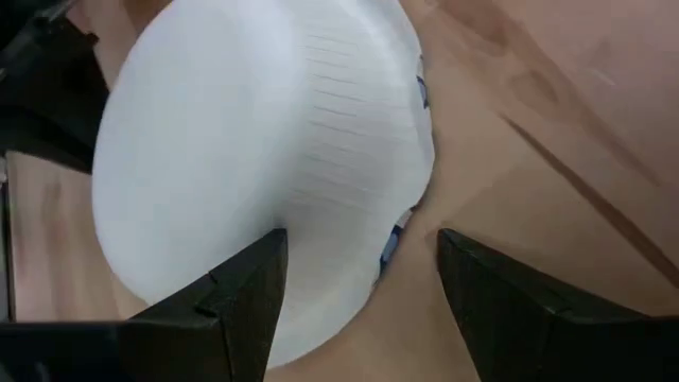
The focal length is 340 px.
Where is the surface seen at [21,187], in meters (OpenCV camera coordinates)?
(-0.313, -0.004, 0.341)

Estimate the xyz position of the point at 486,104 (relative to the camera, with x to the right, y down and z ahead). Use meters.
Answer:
(0.050, -0.029, 0.115)

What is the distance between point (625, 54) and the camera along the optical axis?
0.318 ft

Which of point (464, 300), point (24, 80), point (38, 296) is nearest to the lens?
point (464, 300)

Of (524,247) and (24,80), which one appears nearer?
(524,247)

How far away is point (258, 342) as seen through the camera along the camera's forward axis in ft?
0.253

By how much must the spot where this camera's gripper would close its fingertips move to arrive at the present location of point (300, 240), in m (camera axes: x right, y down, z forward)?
(-0.023, -0.002, 0.009)

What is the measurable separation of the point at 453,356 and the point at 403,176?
0.060 meters

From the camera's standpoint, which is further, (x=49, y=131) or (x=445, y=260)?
(x=49, y=131)

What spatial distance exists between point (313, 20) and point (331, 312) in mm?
103

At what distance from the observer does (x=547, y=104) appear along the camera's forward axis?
0.105 metres

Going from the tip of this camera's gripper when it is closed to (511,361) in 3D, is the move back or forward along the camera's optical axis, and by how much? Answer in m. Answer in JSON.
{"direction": "back", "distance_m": 0.038}

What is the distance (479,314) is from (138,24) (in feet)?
0.983

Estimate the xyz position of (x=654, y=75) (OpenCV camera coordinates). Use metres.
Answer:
(0.086, -0.031, 0.093)

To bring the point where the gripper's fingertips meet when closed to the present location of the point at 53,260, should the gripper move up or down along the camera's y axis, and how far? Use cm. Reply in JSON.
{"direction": "down", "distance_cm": 3.7}

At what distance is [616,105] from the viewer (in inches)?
3.78

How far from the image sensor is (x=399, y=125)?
0.380 feet

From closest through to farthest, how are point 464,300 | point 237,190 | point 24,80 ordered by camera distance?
point 464,300
point 237,190
point 24,80

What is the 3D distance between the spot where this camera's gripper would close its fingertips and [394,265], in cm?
2.0

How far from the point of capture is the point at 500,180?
0.358ft

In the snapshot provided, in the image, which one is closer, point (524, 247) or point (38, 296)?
point (524, 247)

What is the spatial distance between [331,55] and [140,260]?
10.6 cm

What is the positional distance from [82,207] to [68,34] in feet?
0.461

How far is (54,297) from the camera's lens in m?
0.263

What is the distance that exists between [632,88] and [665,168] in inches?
0.93

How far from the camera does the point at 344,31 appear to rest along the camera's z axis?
114mm

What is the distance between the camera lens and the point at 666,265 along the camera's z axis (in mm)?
86
